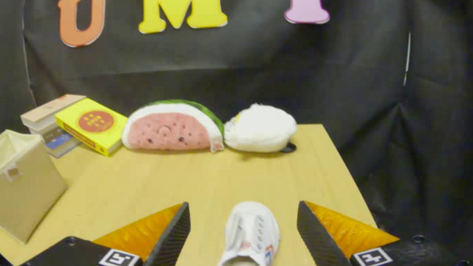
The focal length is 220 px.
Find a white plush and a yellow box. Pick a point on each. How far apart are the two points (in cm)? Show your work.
White plush: pixel (260, 128), depth ≈ 56.3 cm
Yellow box: pixel (92, 126), depth ≈ 58.3 cm
Gap across the image ≈ 52.8 cm
Depth gap = 58.3 - 56.3 = 2.0 cm
Straight-line distance = √(gap across the image² + depth gap²) = √(52.8² + 2.0²) = 52.8 cm
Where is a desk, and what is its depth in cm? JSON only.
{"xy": [186, 187], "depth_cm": 45.8}
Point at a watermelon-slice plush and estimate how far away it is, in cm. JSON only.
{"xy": [173, 126], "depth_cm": 57.4}
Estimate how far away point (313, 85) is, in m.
0.847
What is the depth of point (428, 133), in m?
0.623
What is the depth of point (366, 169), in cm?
96.3
